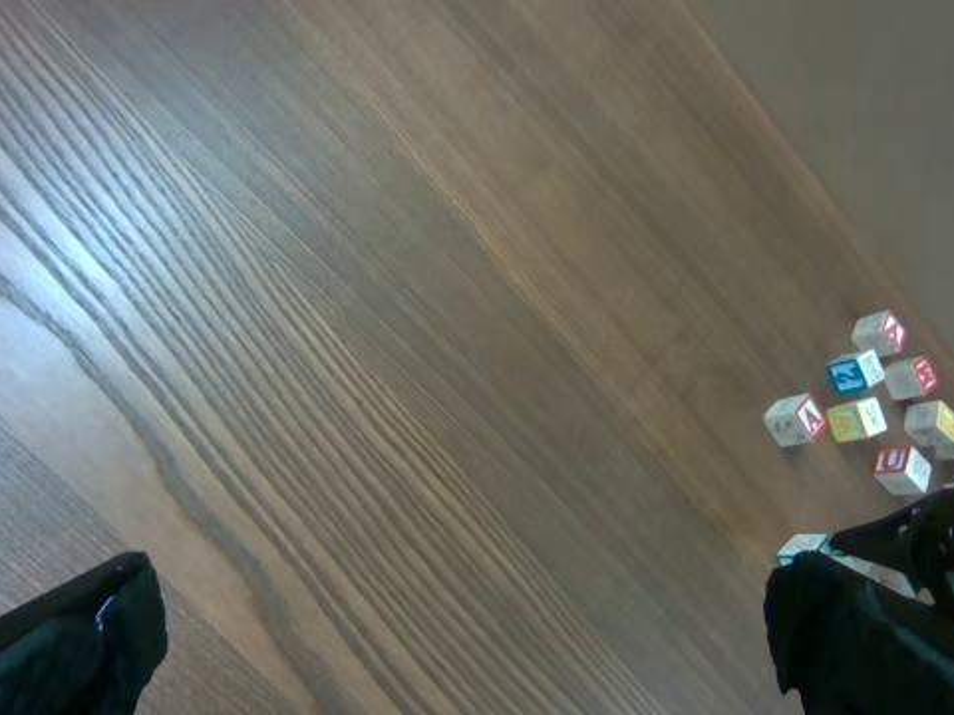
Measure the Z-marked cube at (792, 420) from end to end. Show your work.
Real size ≈ 4.3 cm
Edge pixels: (768, 427), (824, 413)
Size in the image = √((824 - 768)² + (427 - 413)²) = 58 px
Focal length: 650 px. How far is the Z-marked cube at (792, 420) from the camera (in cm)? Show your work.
Distance = focal length · real size / size in the image = 650 · 4.3 / 58 = 48.2 cm
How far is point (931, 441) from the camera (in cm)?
60.4
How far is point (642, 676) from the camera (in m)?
0.409
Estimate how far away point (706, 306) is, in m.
0.524
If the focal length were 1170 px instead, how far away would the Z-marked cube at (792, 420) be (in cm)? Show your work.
Distance = focal length · real size / size in the image = 1170 · 4.3 / 58 = 86.7 cm
